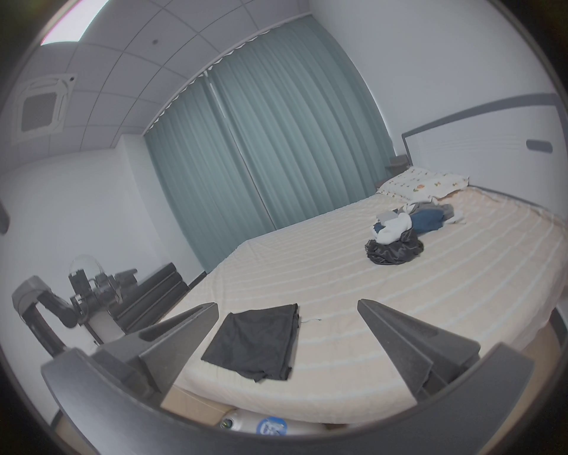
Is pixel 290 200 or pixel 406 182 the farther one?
pixel 290 200

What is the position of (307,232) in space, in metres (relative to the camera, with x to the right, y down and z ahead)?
(0.190, 0.035, 1.208)

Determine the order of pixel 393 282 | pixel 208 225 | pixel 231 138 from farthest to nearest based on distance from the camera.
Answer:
pixel 208 225, pixel 231 138, pixel 393 282

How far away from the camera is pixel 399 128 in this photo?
1121mm

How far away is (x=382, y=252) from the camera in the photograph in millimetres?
506

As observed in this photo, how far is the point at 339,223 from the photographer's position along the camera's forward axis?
1.070m

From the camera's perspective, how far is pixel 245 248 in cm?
150.0

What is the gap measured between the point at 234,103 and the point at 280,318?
2253mm

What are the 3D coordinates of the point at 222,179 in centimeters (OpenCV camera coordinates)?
(-82.2, -65.0, 193.5)

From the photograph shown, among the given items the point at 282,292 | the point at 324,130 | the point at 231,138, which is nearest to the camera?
the point at 282,292

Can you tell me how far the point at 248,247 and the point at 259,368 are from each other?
1.262 m

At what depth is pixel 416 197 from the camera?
27.73 inches

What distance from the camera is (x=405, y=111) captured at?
0.901 m

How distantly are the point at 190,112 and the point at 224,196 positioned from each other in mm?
1401

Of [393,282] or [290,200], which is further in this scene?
[290,200]

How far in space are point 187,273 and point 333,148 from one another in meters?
2.809

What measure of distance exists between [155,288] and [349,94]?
137.42 inches

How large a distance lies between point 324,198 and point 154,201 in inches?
102.18

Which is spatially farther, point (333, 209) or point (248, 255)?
point (333, 209)

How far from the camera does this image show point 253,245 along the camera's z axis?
149.5cm

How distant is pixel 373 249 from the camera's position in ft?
1.802

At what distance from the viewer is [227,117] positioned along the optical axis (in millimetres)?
1635

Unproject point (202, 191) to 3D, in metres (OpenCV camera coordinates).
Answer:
(-1.191, -0.526, 2.063)
